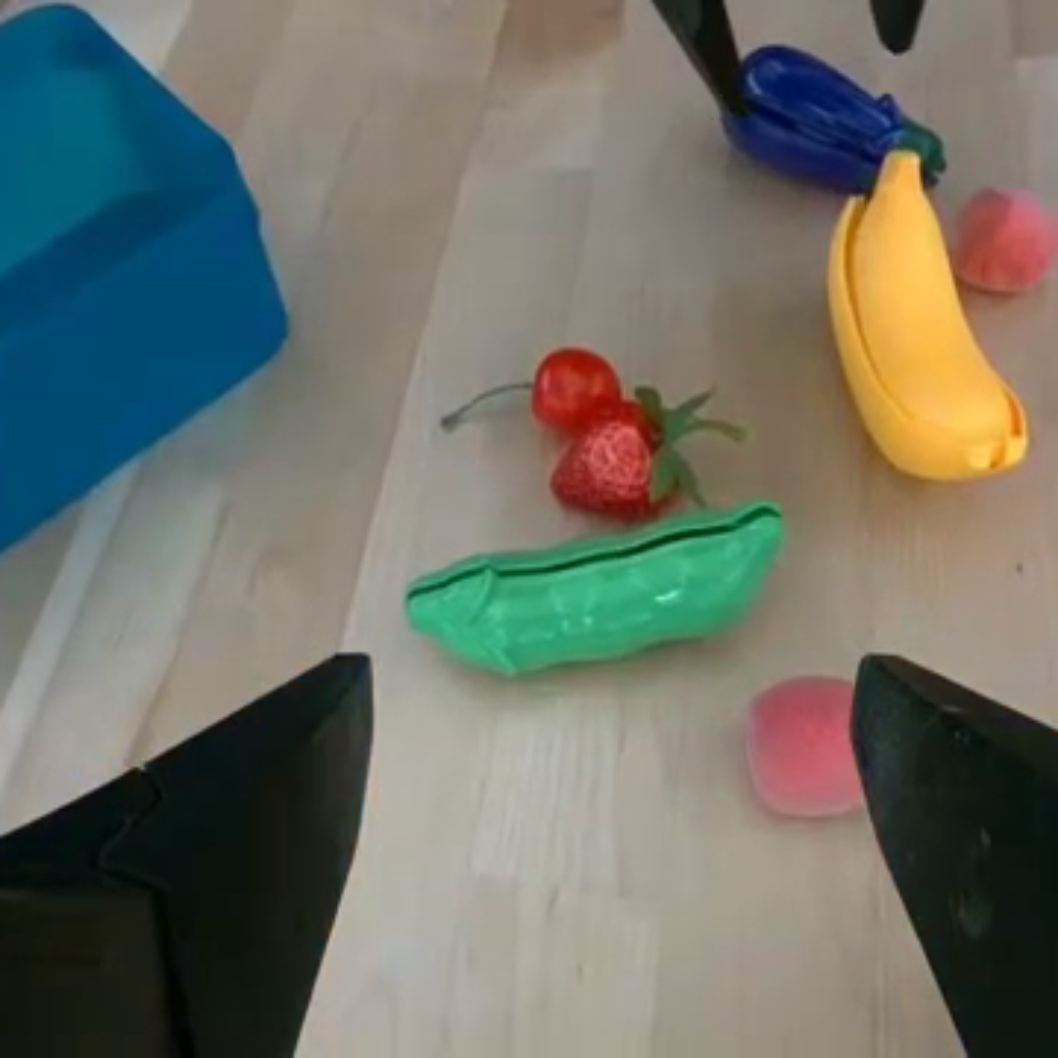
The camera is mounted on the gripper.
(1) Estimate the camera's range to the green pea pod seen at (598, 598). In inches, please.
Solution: 8.8in
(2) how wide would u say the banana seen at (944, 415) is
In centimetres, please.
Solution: 3.2cm
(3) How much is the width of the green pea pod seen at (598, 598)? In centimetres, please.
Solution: 2.9cm
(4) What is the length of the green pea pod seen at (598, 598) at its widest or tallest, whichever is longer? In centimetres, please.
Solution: 8.3cm
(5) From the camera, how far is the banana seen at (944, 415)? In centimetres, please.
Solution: 22.5cm
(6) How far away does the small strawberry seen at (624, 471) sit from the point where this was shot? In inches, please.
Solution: 9.5in
